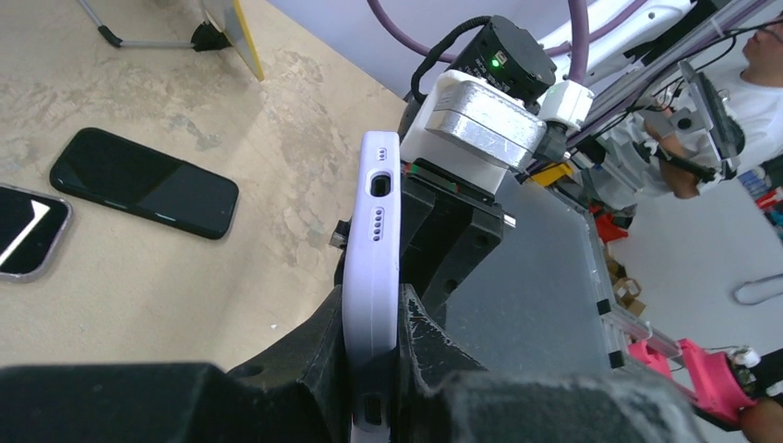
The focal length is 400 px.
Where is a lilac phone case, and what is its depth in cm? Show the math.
Pixel: (371, 268)
Opposite edges: (341, 286), (398, 287)
Span in pixels = sqrt((398 - 341)**2 + (287 - 286)**2) = 57 px
Real span ~ 1.2 cm
Depth = focal length * real span / span in pixels = 400 * 1.2 / 57 = 8.4 cm
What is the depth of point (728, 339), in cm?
227.2
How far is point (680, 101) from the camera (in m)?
0.776
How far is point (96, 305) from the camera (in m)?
0.315
